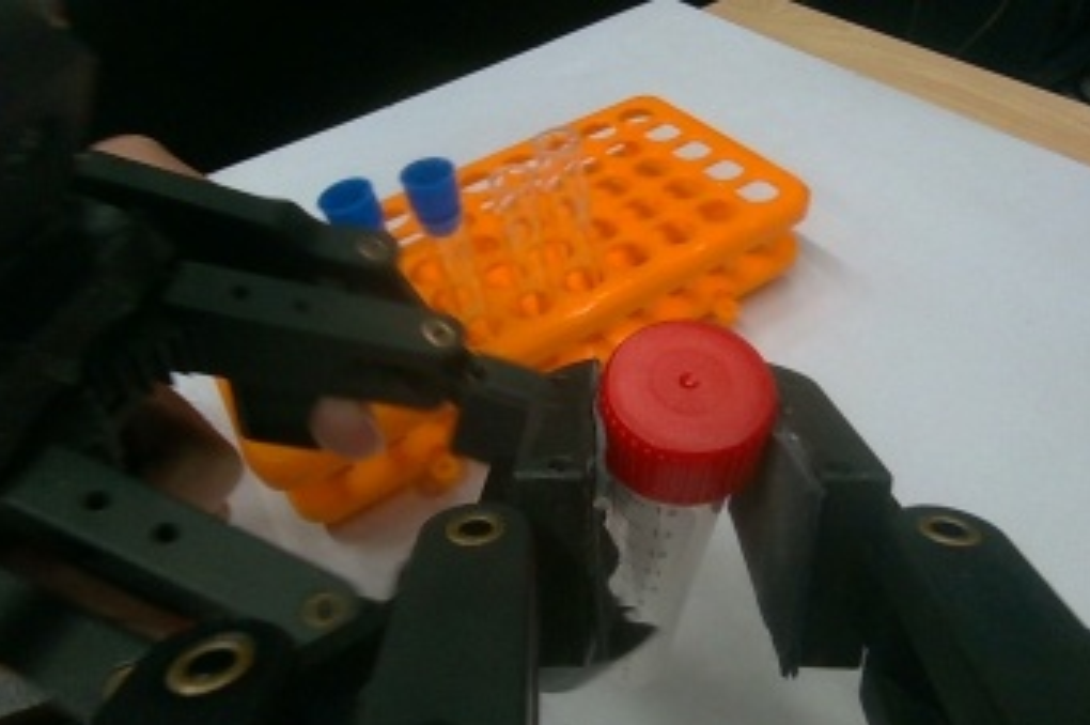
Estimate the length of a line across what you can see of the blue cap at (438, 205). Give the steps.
True size ~ 2.1 cm
Endpoints: (423, 162), (447, 232)
Apparent size = sqrt((447 - 423)**2 + (232 - 162)**2) = 74 px
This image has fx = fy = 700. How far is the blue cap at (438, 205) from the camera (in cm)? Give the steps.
Depth = focal length * true size / apparent size = 700 * 2.1 / 74 = 19.9 cm
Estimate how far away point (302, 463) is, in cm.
23.1
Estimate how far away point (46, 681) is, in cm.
8.0
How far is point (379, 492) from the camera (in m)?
0.255
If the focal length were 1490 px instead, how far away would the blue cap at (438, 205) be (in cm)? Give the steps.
Depth = focal length * true size / apparent size = 1490 * 2.1 / 74 = 42.3 cm
